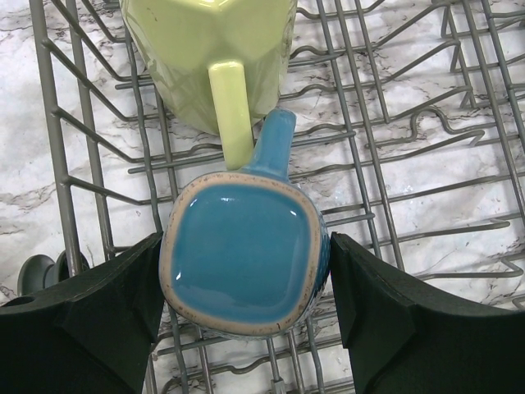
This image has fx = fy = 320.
- if the hand moves 0.4 m straight ahead, does it still fall short of the dish rack @ (343, 57)
Yes or no?
- no
- How far away from the viewer does the blue mug @ (244, 252) sit? A rough figure will do. Answer in a sentence.
- As far as I can tell, the blue mug @ (244, 252) is 0.11 m from the camera.
